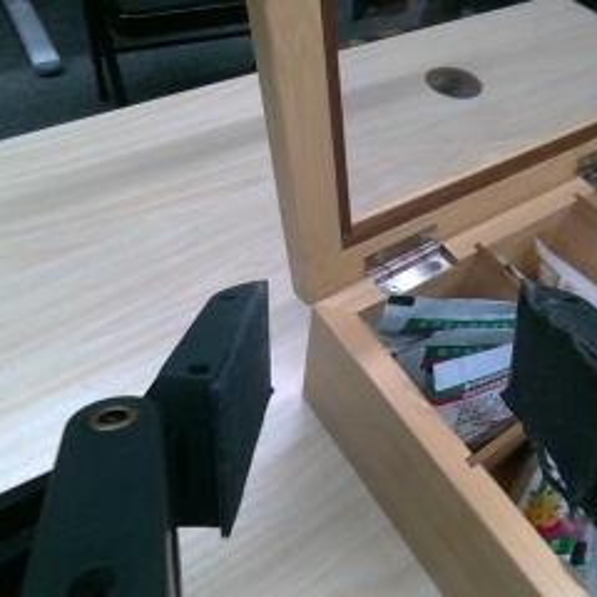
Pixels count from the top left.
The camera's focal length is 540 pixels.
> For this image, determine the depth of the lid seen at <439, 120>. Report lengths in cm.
22.0
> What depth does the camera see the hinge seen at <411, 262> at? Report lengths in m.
0.226
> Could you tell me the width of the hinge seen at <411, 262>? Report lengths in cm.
1.9
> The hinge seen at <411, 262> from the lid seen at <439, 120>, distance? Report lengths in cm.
5.9
